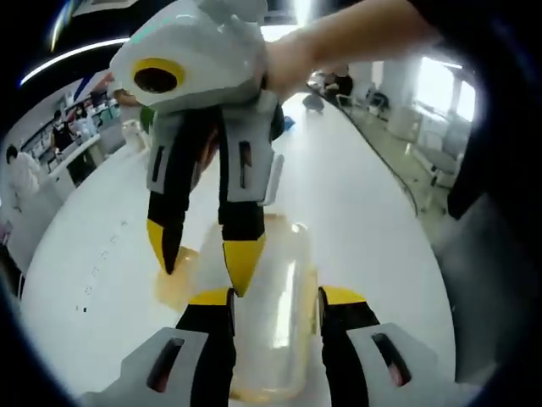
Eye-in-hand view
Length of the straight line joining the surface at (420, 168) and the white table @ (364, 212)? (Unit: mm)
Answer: 2714 mm
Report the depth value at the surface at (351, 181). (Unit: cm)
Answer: 36.3 cm
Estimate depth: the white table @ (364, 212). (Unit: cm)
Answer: 29.5 cm
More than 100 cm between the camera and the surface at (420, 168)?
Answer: Yep
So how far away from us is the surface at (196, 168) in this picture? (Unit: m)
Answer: 0.126 m
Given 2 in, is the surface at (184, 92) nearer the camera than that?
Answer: Nope
